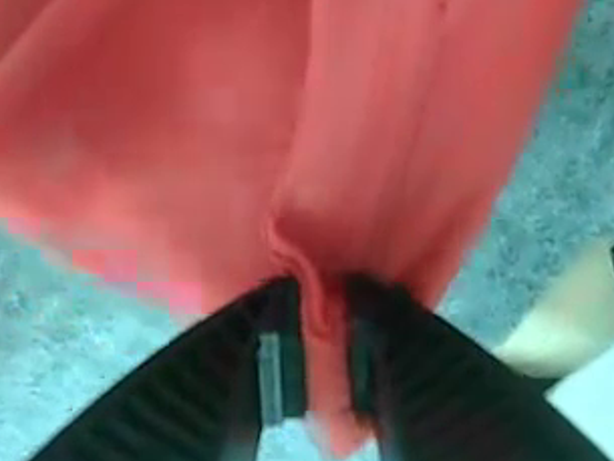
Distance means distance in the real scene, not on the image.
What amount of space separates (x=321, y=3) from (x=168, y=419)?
7.3 cm

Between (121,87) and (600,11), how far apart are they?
87 millimetres

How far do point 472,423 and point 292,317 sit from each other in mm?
35

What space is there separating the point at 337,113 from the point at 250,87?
0.052 feet

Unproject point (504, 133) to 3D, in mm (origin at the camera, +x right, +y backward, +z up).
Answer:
(35, -159, 17)

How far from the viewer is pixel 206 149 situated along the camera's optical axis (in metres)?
0.157

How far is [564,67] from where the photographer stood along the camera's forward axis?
0.549ft

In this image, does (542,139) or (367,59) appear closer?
(367,59)

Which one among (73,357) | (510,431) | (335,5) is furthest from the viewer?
(73,357)

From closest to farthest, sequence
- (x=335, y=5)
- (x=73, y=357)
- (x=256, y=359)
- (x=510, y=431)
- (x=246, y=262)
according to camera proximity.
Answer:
(x=510, y=431)
(x=256, y=359)
(x=335, y=5)
(x=246, y=262)
(x=73, y=357)

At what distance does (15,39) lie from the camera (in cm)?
14.0

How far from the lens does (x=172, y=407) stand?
0.345 ft

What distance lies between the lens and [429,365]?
0.365ft

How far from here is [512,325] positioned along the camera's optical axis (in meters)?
0.203

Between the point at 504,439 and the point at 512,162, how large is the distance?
8.2 cm

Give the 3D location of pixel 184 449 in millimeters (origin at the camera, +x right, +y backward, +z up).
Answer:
(-13, -99, -23)

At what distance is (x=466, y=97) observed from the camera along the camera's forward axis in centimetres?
15.0

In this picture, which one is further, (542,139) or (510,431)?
(542,139)

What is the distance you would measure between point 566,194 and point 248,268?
6.8cm

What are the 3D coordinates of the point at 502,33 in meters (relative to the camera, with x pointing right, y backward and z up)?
(0.033, -0.148, 0.033)

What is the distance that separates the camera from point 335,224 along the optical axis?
0.154 m

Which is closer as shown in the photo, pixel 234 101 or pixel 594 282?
pixel 234 101

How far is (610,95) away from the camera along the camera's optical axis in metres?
0.173
